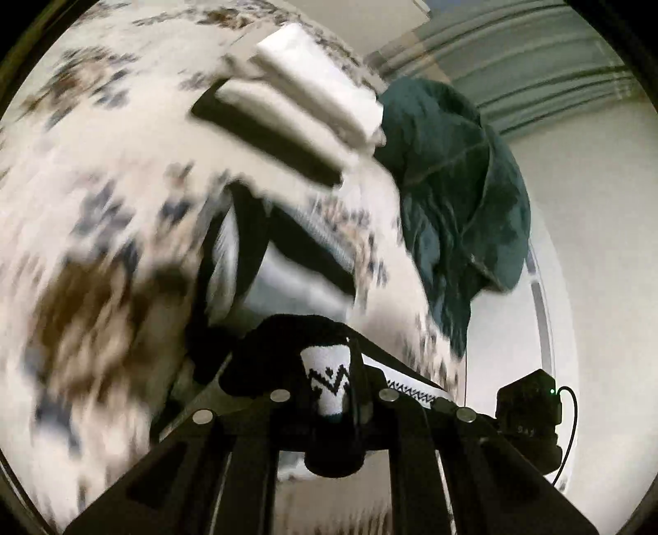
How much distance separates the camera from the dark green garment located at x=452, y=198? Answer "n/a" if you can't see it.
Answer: 64.5 centimetres
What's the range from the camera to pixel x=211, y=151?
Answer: 28.8 centimetres
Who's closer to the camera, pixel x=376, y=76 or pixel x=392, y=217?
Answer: pixel x=392, y=217
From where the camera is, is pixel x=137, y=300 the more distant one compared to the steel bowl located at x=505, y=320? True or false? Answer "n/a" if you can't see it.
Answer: n/a
